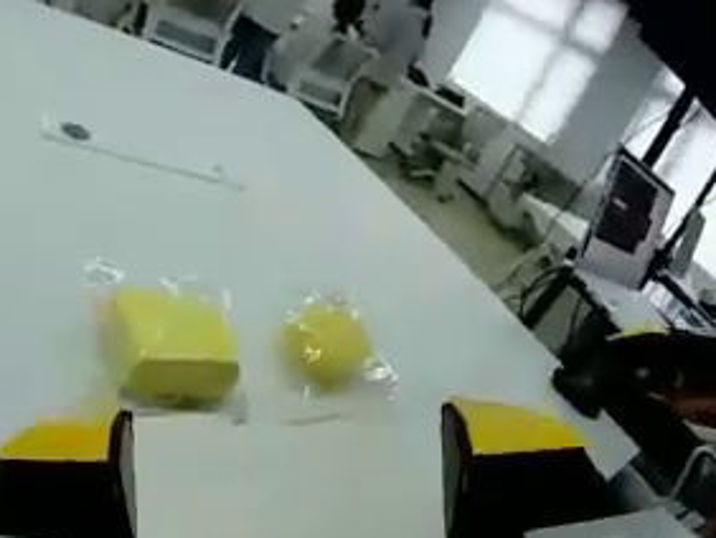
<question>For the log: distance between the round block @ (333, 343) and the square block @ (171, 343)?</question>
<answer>about 16.5 centimetres</answer>
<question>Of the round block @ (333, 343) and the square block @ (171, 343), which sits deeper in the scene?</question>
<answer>the round block</answer>
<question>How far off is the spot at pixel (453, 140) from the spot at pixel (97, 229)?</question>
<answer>about 488.4 centimetres</answer>
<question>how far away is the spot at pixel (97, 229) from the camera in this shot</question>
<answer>about 47.0 centimetres</answer>
